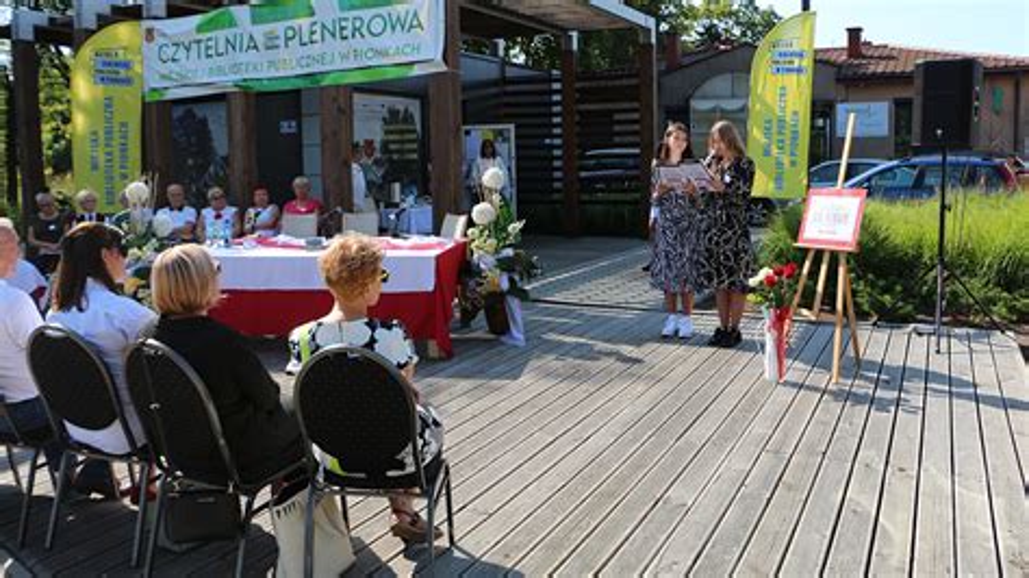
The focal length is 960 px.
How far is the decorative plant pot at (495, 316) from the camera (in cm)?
708.2
